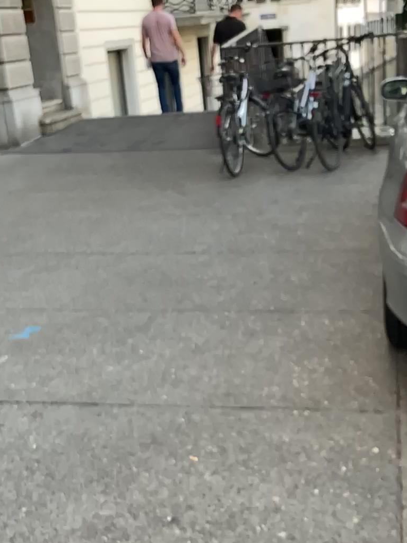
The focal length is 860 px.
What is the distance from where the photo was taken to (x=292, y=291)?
14.8 feet

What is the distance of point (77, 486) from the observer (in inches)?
108

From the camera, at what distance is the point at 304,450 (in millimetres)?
2873

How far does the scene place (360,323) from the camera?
4023 millimetres

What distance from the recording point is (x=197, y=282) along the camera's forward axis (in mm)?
4757

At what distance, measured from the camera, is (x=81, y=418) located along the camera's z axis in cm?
323

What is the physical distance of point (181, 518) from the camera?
252 centimetres

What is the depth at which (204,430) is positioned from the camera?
308cm
